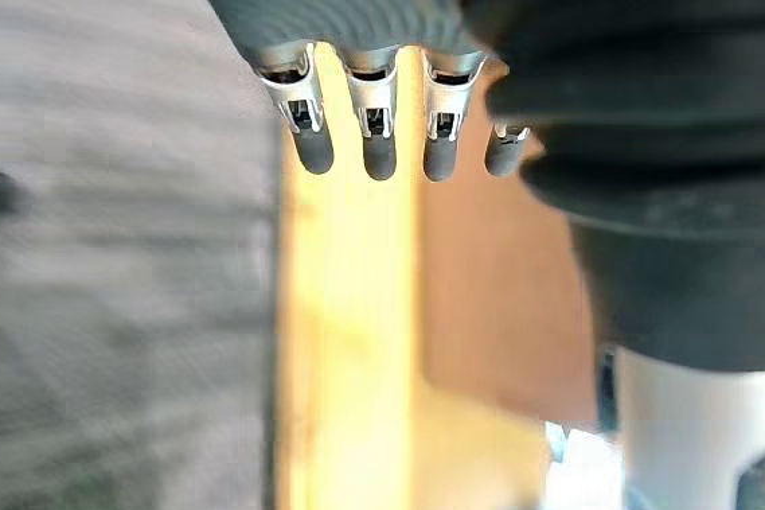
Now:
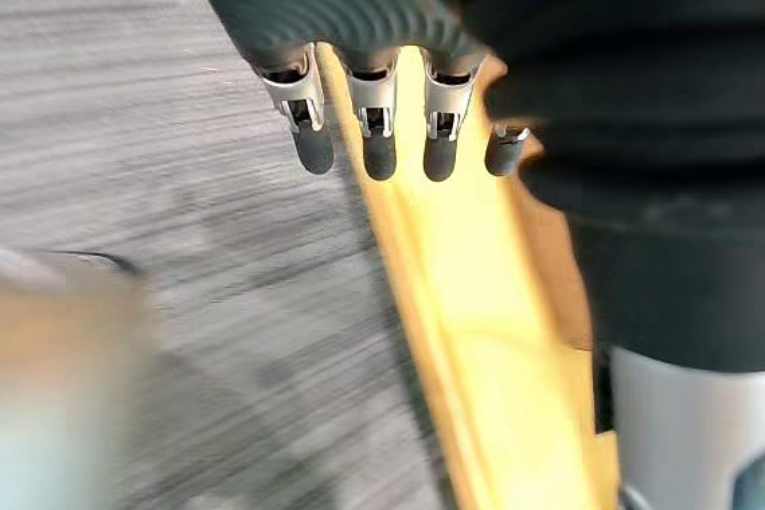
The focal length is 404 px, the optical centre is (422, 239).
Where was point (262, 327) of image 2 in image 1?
[132, 286]
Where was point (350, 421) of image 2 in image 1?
[191, 412]
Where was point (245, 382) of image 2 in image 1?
[90, 337]
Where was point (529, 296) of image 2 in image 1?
[405, 332]
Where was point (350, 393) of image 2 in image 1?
[202, 382]
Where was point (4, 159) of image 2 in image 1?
out of view
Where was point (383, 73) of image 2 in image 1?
on the gripper
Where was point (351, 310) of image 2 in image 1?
[235, 299]
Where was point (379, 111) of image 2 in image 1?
on the gripper
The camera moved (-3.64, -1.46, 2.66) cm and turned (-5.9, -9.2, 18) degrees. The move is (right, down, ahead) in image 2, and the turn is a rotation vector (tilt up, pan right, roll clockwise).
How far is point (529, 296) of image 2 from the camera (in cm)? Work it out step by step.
In image 1: (405, 332)
Lens distortion: small
With the camera's turn undone = (405, 332) rotated by (5.9, 9.2, -18) degrees = (492, 281)
Shift in x = 492 − 529 = -37 px
Pixels from centre = 492 − 422 = 70 px
Depth = (focal length × move right − pixels from centre × move ahead) ÷ shift = (404 × (-3.64) − 70 × 2.66) ÷ (-37) = (-1470.56 − 186.2) ÷ (-37) = -1656.76 ÷ (-37) = 44.8 cm
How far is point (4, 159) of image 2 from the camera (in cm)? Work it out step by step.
In image 1: out of view, so can't triangulate
Depth ≈ 41.0 cm
